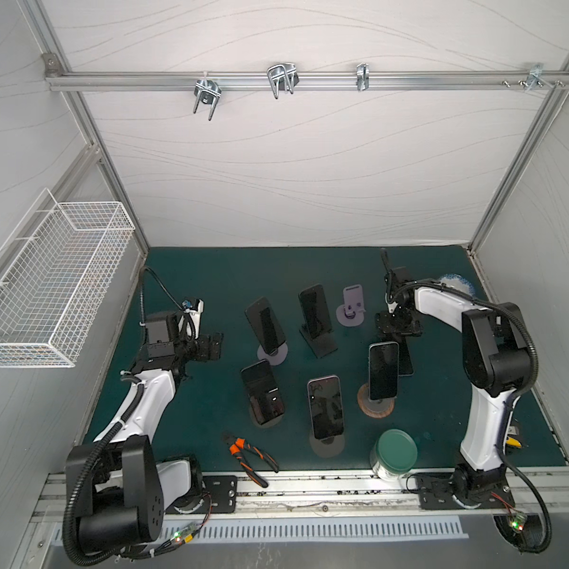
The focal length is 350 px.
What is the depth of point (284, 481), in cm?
77.4
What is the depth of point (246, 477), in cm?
77.6
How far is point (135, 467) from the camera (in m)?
0.42
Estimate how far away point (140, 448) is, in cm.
42.2
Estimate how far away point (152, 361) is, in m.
0.64
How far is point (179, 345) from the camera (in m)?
0.74
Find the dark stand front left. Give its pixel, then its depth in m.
(274, 421), 0.826 m
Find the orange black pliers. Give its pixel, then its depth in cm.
(238, 445), 81.1 cm
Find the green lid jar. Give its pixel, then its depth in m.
(394, 450), 0.714 m
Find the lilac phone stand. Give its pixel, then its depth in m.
(351, 313), 1.007 m
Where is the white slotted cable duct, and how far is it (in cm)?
(412, 527), 72.1 cm
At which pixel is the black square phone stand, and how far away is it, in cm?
(322, 342), 99.3 cm
